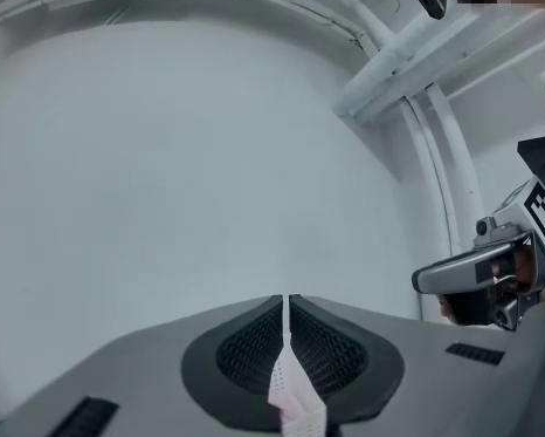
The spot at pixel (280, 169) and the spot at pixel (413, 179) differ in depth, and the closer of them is the spot at pixel (280, 169).
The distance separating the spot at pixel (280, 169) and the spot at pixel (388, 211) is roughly 777 mm.
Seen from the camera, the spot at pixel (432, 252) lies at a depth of 942 mm.
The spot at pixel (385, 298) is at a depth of 856 mm.
